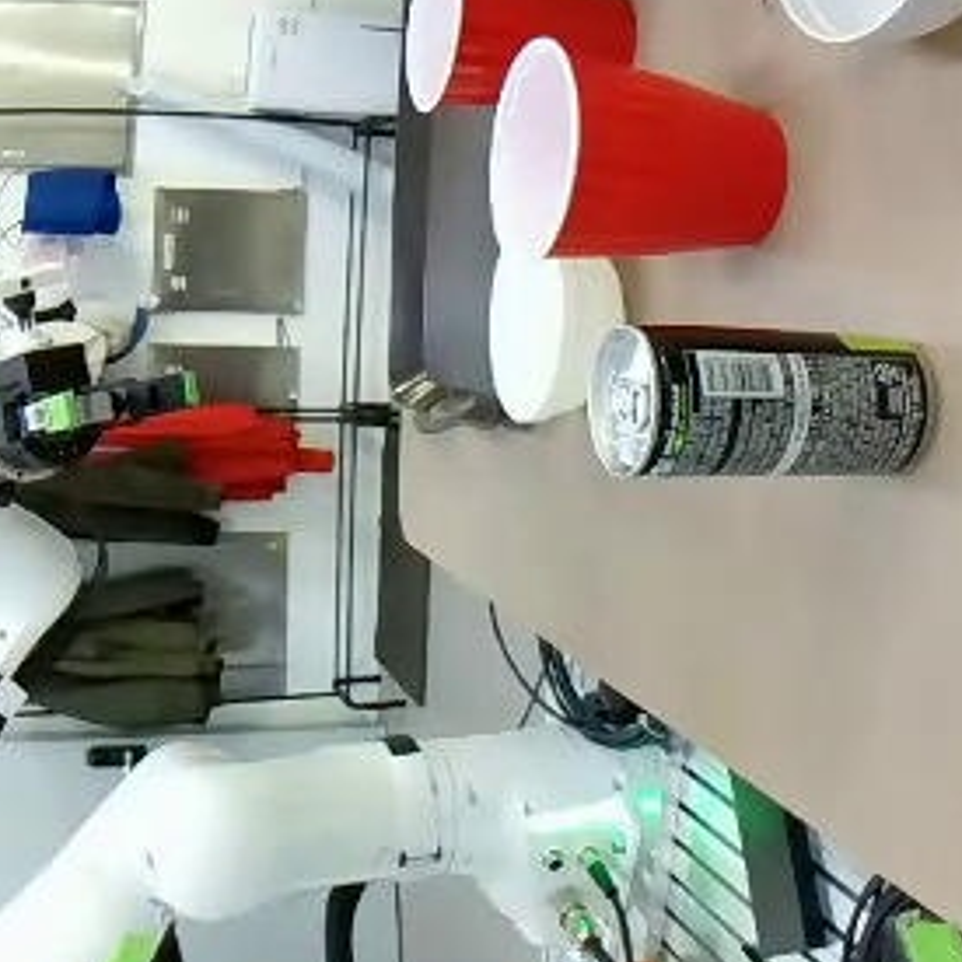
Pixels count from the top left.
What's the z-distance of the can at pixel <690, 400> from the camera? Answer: 39.9 cm
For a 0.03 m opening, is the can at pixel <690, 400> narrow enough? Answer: no
